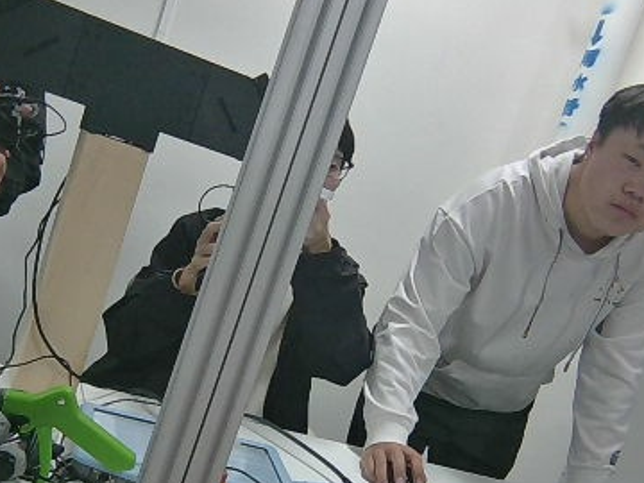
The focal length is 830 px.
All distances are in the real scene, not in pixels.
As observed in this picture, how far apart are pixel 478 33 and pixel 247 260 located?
2.24m

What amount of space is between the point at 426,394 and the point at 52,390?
3.605 feet

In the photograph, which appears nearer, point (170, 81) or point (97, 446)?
point (97, 446)

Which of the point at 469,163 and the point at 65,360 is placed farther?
the point at 469,163

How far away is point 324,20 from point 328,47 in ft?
0.06

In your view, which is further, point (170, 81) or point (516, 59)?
point (516, 59)

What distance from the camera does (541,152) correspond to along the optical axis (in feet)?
5.18

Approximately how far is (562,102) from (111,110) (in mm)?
2031

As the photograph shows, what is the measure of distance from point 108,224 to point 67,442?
337 mm

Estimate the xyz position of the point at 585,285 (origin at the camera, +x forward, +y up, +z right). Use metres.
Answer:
(1.590, -0.084, 0.491)

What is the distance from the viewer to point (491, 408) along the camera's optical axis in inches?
71.20

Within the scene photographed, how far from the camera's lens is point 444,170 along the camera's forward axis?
107.90 inches

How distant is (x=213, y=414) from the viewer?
2.142 feet

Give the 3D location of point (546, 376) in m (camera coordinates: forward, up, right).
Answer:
(1.792, -0.289, 0.478)

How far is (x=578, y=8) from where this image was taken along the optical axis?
2.82m

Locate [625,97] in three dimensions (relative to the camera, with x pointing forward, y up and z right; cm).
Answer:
(127.9, 21.0, 44.4)

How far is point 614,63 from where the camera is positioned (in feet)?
8.18

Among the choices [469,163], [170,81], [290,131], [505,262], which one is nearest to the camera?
[290,131]

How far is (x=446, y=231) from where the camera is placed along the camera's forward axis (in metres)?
1.57

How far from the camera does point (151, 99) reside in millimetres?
1180

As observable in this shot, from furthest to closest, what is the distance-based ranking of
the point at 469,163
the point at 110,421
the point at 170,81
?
the point at 469,163, the point at 170,81, the point at 110,421

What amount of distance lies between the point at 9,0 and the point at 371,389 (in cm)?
88.3

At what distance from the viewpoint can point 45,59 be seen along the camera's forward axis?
112.1 cm
